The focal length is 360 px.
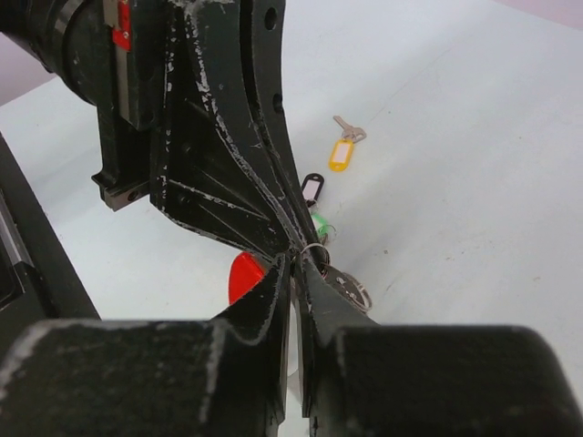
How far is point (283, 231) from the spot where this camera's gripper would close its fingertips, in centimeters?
1.4

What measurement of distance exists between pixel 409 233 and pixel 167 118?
27.5 centimetres

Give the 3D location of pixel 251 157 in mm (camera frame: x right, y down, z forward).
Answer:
(-17, -25, 142)

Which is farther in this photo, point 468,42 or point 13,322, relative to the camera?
point 468,42

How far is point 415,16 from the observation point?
0.55 meters

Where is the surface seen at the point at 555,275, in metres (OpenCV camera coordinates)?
(0.231, 0.049, 0.313)

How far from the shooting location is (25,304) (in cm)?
35.3

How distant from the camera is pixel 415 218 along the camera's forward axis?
359 millimetres

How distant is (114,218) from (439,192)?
1.184 ft

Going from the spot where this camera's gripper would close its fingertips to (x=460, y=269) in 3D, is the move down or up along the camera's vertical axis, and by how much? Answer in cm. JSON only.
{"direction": "down", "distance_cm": 2.8}

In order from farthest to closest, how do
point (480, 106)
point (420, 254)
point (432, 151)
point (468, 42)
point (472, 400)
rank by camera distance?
1. point (468, 42)
2. point (480, 106)
3. point (432, 151)
4. point (420, 254)
5. point (472, 400)

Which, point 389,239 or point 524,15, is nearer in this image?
point 389,239

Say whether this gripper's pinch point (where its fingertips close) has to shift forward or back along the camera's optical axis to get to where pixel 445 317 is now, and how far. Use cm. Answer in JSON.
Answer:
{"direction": "forward", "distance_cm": 15.6}

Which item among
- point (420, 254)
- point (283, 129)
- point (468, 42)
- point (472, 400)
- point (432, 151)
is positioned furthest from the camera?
point (468, 42)

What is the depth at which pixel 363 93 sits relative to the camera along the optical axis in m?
0.47

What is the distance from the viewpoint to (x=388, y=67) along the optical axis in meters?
0.49

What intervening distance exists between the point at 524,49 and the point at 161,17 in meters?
0.54

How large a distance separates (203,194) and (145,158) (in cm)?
3.0

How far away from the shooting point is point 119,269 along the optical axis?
368mm

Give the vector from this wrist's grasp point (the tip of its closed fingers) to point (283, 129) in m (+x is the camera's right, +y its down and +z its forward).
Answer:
(-0.004, -0.056, 0.005)

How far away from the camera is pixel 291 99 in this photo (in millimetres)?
478

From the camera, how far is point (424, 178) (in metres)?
0.39

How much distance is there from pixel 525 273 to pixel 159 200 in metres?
0.32

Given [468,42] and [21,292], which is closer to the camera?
[21,292]

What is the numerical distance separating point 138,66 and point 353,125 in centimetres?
35.3

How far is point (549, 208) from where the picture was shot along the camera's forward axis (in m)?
0.35

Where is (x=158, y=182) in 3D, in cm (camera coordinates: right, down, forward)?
(-6.1, -1.7, 15.8)
